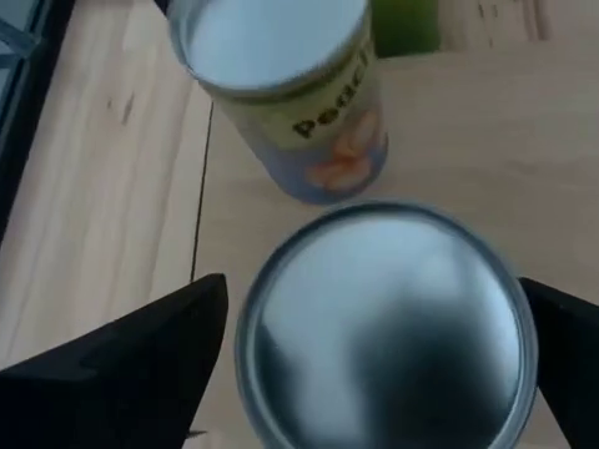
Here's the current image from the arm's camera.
Would you say the spot at (x=535, y=263) or the spot at (x=426, y=328) is farther from the camera? -> the spot at (x=535, y=263)
Which of the two, the spot at (x=240, y=107) or the spot at (x=464, y=409), is further from the camera? -> the spot at (x=240, y=107)
How far away does the spot at (x=327, y=196) sit from the point where this was shot? -> roughly 19.8 cm
If I'm looking through this camera, how far away is the spot at (x=403, y=293)? -> roughly 9.3 cm
depth of the spot at (x=456, y=28) -> roughly 27.1 cm
I'd like to know the distance between the spot at (x=240, y=107) and the spot at (x=464, y=409). -> roughly 10.8 cm
If I drew a straight line from the spot at (x=327, y=196) to the spot at (x=426, y=328), how long would it be? -> roughly 11.6 cm
Could you tell me how far apart the spot at (x=456, y=28) and the spot at (x=535, y=263) really are? -> roughly 18.3 cm
